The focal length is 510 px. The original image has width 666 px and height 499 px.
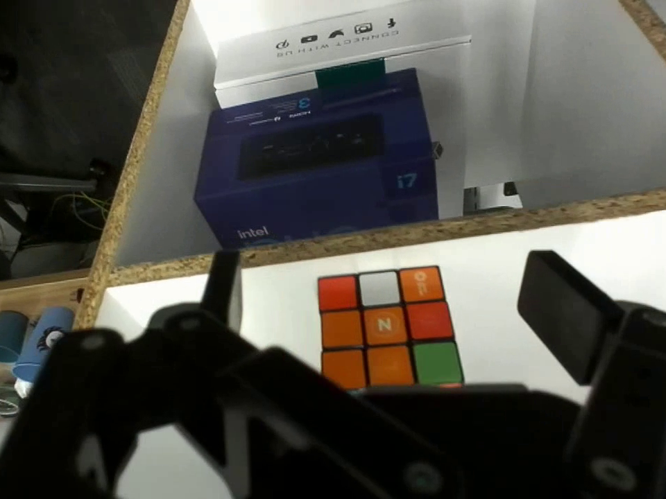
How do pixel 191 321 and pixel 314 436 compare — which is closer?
pixel 314 436

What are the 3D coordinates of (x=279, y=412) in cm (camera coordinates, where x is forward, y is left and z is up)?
(8.1, 0.9, -2.6)

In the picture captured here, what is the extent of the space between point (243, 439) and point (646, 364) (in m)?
0.08

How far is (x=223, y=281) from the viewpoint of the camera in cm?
13.1

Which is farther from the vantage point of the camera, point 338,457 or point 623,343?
point 623,343

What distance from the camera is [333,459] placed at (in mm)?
73

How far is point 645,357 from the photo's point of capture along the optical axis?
9.9cm

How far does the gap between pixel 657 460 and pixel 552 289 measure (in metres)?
0.08

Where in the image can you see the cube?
(386, 325)

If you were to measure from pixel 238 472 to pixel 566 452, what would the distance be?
0.06m

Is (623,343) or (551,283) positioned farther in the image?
(551,283)

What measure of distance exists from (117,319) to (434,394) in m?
0.24

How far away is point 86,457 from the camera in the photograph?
75mm

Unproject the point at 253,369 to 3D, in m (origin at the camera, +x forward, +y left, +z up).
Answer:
(0.089, 0.014, -0.021)

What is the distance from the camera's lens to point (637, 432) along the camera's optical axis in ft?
0.25

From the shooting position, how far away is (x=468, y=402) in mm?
93

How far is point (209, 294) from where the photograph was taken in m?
0.13

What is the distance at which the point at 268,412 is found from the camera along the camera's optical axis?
3.31 inches
